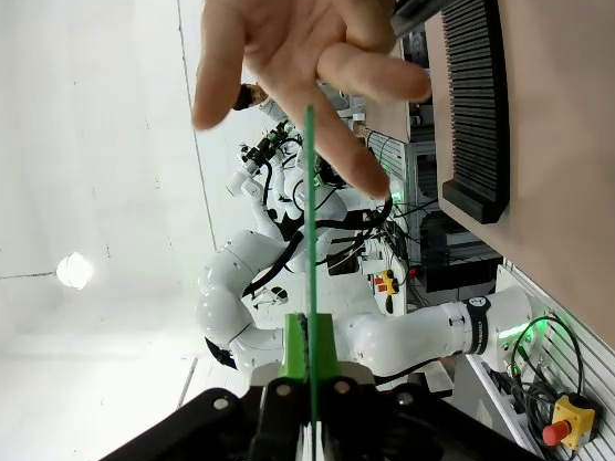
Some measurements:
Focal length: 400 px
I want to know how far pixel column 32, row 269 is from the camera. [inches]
about 193.3 inches
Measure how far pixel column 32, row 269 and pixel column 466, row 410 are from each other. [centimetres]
about 597.4 centimetres
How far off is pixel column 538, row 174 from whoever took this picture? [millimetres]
about 478 millimetres
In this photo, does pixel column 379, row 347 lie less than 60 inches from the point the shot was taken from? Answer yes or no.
yes
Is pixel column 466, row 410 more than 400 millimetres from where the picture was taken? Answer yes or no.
yes
